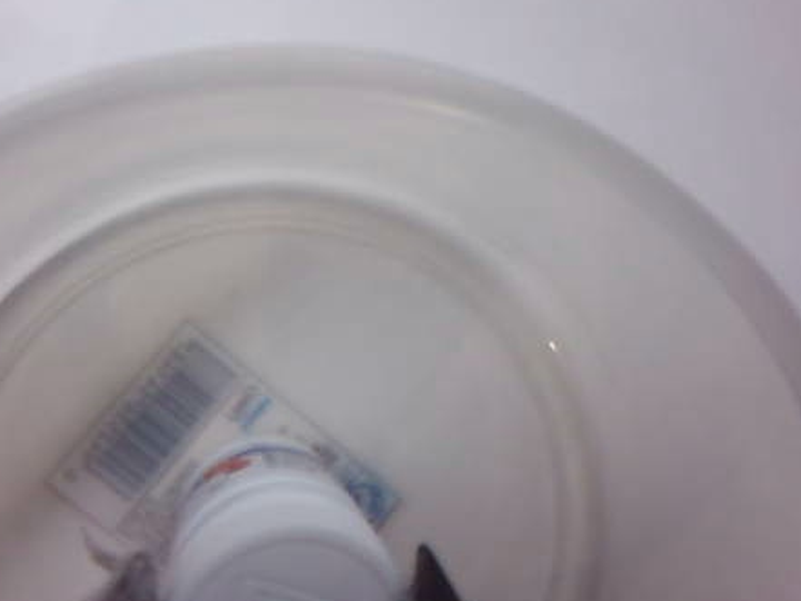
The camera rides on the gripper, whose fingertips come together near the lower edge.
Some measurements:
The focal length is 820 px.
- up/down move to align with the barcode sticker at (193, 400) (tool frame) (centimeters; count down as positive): 2.6
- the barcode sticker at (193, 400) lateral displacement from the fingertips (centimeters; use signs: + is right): -2.5
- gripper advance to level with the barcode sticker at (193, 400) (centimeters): 6.4
